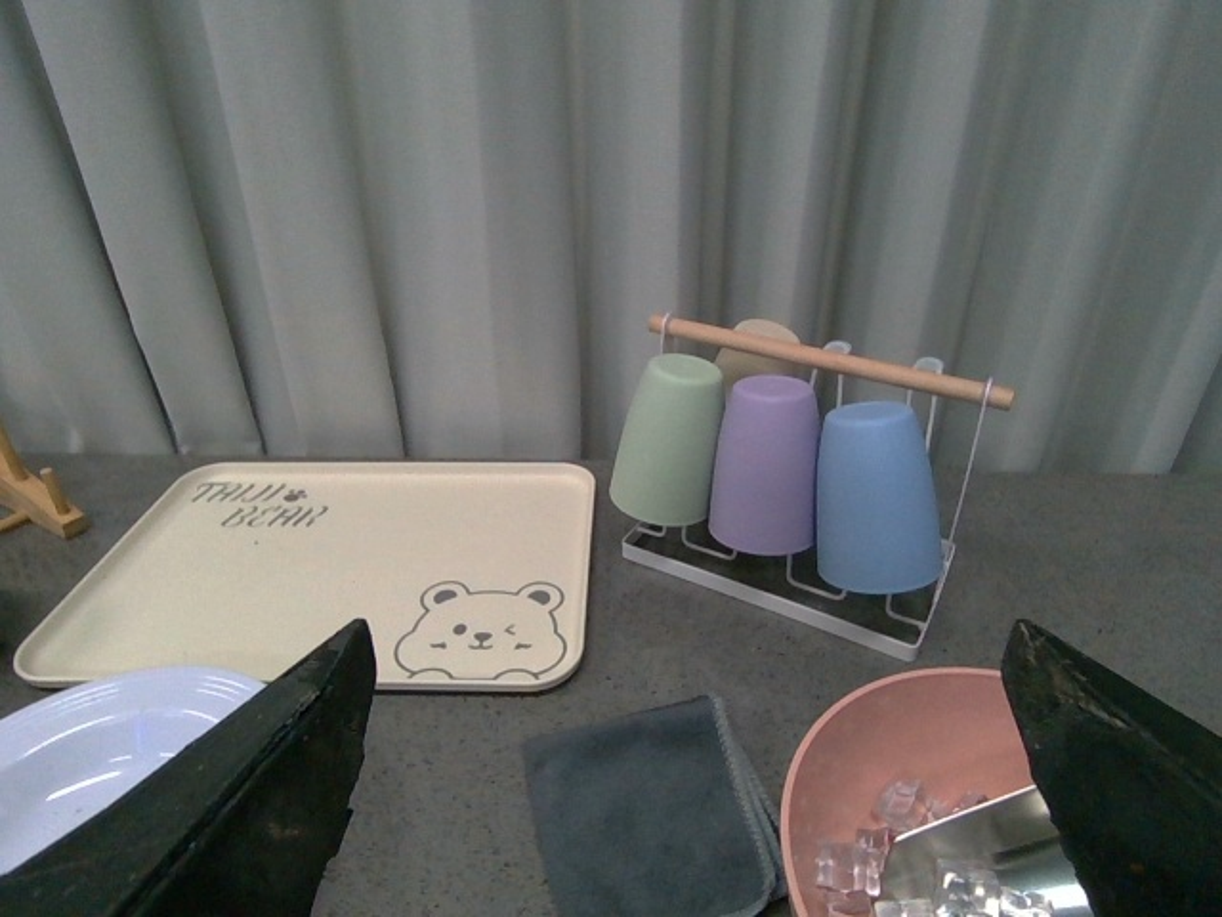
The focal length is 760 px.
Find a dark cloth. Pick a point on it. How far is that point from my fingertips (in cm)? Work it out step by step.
Where the fingertips would meet: at (671, 639), depth ≈ 10.0 cm
Dark cloth: at (650, 805), depth ≈ 40.7 cm
Forward = object depth - fingertip depth = 40.7 - 10.0 = 30.7 cm
Right of the fingertips ≈ 1.3 cm
Down from the fingertips ≈ 15.9 cm
Distance = √(forward² + right² + down²) = √(30.7² + 1.3² + 15.9²) = 34.6 cm
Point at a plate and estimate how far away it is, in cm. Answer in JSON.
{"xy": [96, 763], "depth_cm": 42.3}
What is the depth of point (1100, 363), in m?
0.70
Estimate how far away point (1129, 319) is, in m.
0.68
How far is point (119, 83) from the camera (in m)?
0.57
